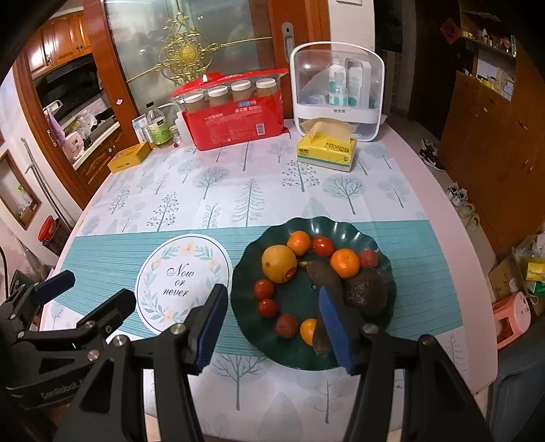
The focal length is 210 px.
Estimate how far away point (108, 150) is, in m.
1.245
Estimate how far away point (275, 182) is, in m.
0.459
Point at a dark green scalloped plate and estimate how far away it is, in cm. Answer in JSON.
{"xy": [296, 296], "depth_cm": 29.1}
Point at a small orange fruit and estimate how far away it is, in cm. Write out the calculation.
Location: (345, 260)
Opposite edges: (335, 271), (357, 254)
Span in the image = sqrt((357 - 335)^2 + (271 - 254)^2) = 28 px
Real span ≈ 4.0 cm
Depth = focal length * real span / span in the image = 210 * 4.0 / 28 = 30.0 cm
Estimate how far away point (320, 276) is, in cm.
27.3
